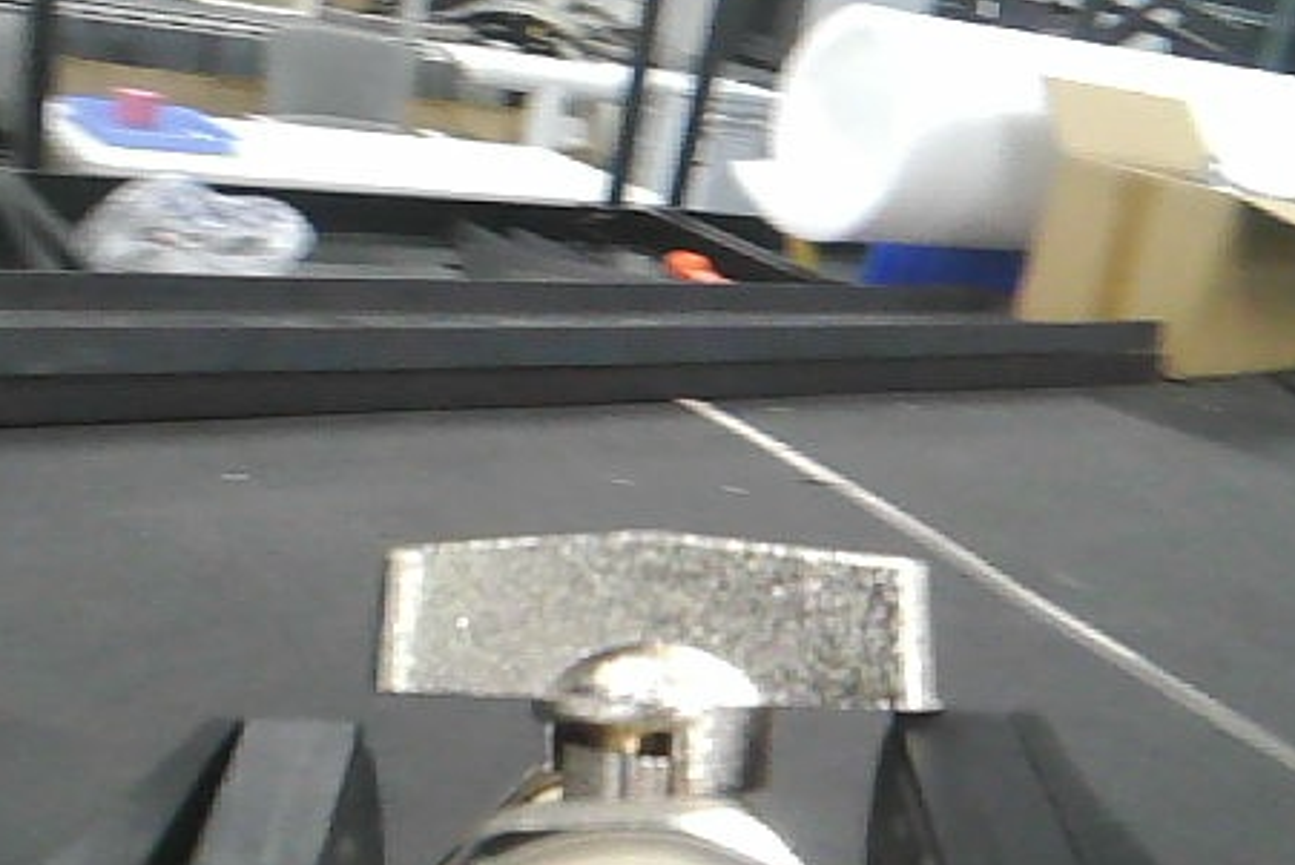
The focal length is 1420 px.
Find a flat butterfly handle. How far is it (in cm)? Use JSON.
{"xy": [658, 622], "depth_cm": 11.9}
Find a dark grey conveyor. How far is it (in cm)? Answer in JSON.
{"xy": [147, 579], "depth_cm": 87.2}
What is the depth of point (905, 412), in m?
1.482
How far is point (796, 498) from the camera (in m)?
1.167
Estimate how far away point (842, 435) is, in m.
1.369
